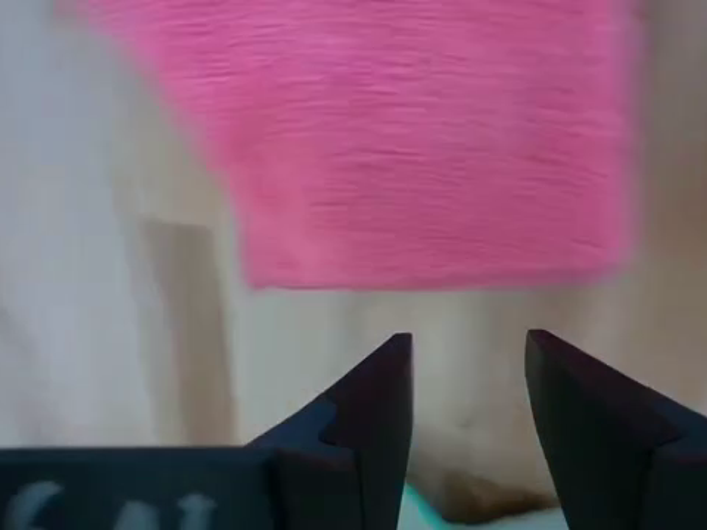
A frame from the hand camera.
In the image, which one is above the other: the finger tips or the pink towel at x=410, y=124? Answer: the pink towel at x=410, y=124
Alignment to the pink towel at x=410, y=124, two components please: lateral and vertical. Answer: 14 millimeters to the left / 48 millimeters up
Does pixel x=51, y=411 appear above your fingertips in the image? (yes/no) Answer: no
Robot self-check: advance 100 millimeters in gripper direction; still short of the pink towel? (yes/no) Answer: no
